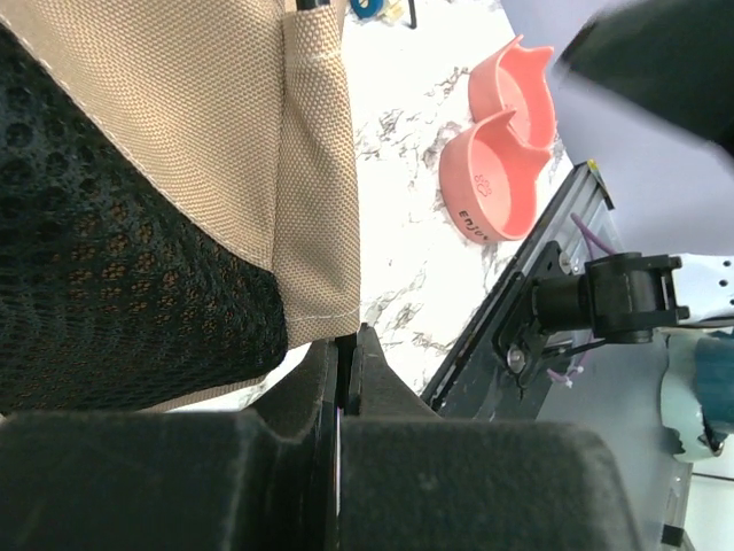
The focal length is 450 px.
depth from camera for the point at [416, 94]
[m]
~0.449 m

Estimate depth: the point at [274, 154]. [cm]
~12.3 cm

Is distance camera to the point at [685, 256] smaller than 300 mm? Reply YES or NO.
NO

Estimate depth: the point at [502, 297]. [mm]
~493 mm

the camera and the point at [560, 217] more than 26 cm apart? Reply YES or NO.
YES

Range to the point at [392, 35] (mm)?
~438 mm

